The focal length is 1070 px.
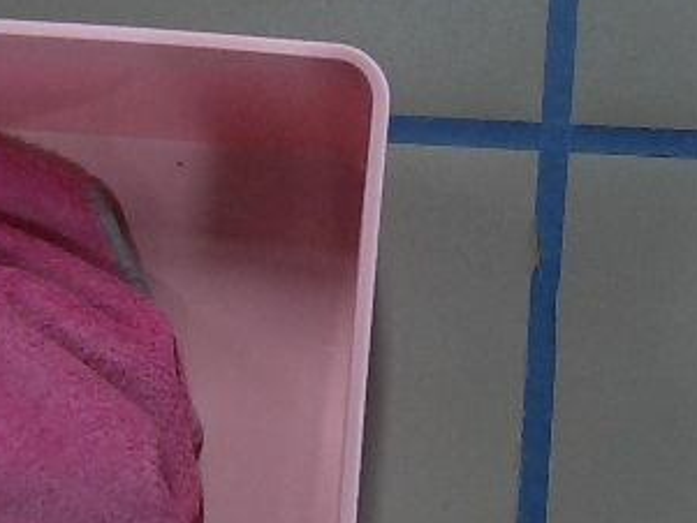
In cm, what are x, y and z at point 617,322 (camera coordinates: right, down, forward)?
(9.4, 2.1, 37.4)

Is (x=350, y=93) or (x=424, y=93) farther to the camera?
(x=424, y=93)

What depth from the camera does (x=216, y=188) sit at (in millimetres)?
385

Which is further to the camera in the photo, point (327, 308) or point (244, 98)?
point (327, 308)

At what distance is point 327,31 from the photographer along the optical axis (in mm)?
387

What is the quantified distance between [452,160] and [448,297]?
49mm

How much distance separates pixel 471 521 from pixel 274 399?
0.265 feet

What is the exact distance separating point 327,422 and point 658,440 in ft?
0.377

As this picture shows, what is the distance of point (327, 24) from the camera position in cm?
38.7

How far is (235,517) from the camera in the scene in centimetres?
37.7

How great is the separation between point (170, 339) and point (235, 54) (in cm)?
11.2

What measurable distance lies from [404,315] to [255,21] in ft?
0.391

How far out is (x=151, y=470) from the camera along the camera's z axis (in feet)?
1.047

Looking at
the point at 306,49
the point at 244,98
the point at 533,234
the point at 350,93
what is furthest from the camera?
the point at 533,234

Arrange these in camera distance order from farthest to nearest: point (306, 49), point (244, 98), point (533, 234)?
1. point (533, 234)
2. point (244, 98)
3. point (306, 49)

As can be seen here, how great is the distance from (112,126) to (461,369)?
5.87 inches

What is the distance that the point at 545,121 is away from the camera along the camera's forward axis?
0.380m

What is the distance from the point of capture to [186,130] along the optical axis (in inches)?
14.66

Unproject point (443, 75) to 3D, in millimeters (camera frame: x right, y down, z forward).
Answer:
(34, -67, 383)

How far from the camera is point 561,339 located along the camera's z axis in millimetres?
375

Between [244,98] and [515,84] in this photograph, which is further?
[515,84]

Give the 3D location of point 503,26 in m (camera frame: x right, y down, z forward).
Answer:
(0.055, -0.084, 0.383)

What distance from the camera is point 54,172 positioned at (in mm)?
379
